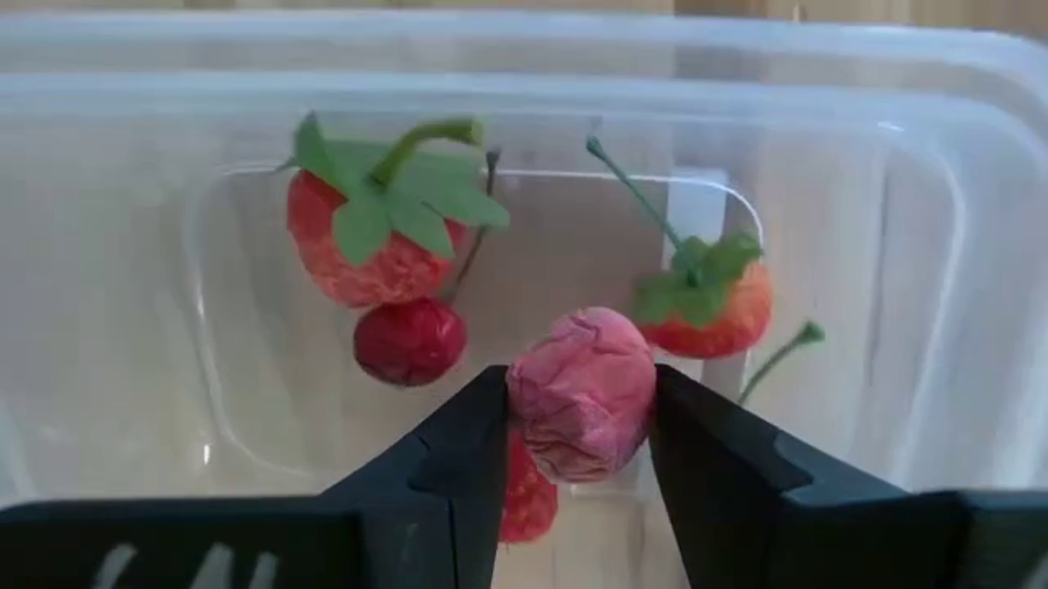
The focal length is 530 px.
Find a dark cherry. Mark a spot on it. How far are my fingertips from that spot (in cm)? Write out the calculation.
Where the fingertips would meet: pixel (581, 387), depth ≈ 10.9 cm
Dark cherry: pixel (410, 341), depth ≈ 10.9 cm
Forward = object depth - fingertip depth = 10.9 - 10.9 = 0.0 cm
Right of the fingertips ≈ -3.5 cm
Down from the fingertips ≈ -0.9 cm
Distance = √(forward² + right² + down²) = √(0.0² + (-3.5)² + (-0.9)²) = 3.6 cm
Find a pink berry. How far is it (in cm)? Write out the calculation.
Location: (583, 390)
Edges: (529, 450), (646, 342)
Apparent size = √((646 - 529)² + (450 - 342)²) = 159 px
Actual size ≈ 2.8 cm
Depth = focal length · actual size / apparent size = 530 · 2.8 / 159 = 9.3 cm
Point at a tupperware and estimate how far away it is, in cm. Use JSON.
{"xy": [917, 213], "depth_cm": 12.3}
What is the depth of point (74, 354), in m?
0.151
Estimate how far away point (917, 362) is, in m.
0.132
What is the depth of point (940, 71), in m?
0.115
